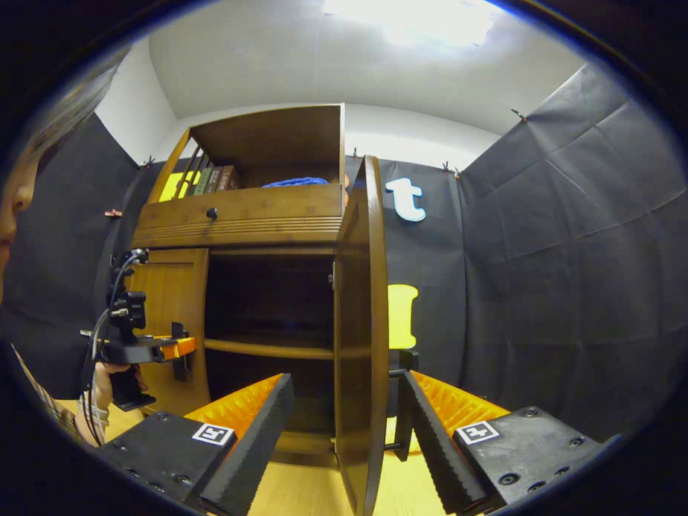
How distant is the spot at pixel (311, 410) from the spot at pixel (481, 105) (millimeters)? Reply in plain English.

Straight-line distance, the spot at pixel (481, 105) to the spot at pixel (311, 410): 3011 mm.

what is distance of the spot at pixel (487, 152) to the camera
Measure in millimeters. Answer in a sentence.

The spot at pixel (487, 152) appears at a camera distance of 960 mm.

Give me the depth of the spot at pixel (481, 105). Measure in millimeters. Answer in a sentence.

The spot at pixel (481, 105) sits 1667 mm from the camera.

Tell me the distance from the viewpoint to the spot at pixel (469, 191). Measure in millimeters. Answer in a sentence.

The spot at pixel (469, 191) lies at roughly 1121 mm from the camera.

